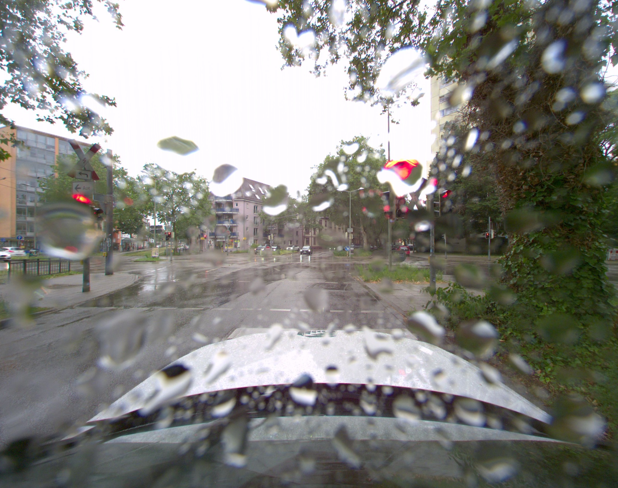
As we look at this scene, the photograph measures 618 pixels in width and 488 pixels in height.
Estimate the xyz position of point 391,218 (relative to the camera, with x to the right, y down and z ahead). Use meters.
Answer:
(2.45, -0.73, 7.25)

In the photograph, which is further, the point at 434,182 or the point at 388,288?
the point at 388,288

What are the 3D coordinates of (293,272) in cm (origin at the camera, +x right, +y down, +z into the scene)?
(-103, 154, 1211)

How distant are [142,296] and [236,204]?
49671mm

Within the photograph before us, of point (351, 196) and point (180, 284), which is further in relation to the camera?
point (351, 196)

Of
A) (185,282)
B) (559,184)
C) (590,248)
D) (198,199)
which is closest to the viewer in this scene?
(185,282)

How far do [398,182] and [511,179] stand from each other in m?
29.9

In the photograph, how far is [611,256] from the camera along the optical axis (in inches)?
871

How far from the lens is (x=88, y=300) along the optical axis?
6.61 m

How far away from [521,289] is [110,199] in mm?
11317

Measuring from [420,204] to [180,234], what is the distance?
63.4 metres

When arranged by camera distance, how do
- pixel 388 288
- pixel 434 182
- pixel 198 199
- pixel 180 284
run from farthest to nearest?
pixel 198 199 > pixel 180 284 > pixel 388 288 > pixel 434 182

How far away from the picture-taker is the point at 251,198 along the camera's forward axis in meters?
55.8

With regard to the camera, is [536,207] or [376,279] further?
[536,207]

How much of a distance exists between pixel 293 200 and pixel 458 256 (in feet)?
176

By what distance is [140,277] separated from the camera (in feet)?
38.2

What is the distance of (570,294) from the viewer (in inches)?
281

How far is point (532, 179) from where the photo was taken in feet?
81.0

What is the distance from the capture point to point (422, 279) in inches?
365

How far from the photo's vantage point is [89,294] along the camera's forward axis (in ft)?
23.9

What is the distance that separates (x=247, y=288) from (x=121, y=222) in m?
5.27

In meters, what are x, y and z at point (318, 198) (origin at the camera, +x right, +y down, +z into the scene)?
(0.91, -7.09, 37.23)

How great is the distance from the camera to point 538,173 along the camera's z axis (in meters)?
23.7
